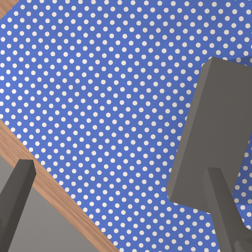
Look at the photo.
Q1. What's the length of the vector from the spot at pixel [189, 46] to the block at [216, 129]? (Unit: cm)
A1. about 10.5 centimeters

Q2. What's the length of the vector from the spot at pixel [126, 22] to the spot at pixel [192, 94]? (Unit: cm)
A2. about 11.3 centimeters

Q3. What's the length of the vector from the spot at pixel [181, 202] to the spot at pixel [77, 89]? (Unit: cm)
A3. about 17.1 centimeters

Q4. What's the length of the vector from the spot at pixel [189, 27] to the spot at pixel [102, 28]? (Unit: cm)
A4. about 10.0 centimeters

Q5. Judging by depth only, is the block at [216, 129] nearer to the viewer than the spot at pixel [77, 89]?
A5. yes

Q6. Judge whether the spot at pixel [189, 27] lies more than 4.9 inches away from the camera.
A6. yes

